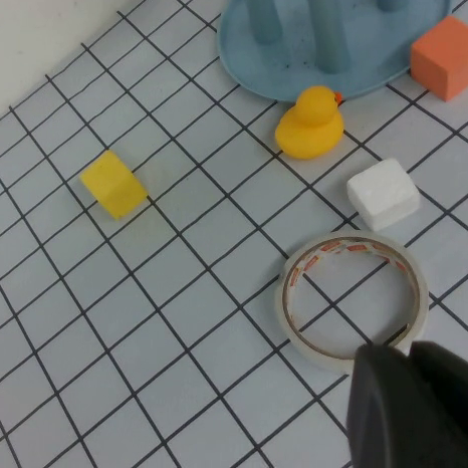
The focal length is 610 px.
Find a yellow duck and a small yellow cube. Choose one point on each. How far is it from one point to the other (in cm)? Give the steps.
Yellow duck: at (310, 129), depth ≈ 44.9 cm
Small yellow cube: at (107, 179), depth ≈ 48.4 cm
Gap in the image plane ≈ 15.6 cm
Depth gap = 48.4 - 44.9 = 3.5 cm
Straight-line distance = sqrt(gap in the image plane^2 + depth gap^2) = sqrt(15.6^2 + 3.5^2) = 16.0 cm
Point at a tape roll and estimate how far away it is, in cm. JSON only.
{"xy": [367, 242], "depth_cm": 40.3}
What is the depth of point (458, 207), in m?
0.41
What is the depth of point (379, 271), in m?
0.41
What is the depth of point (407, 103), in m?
0.46
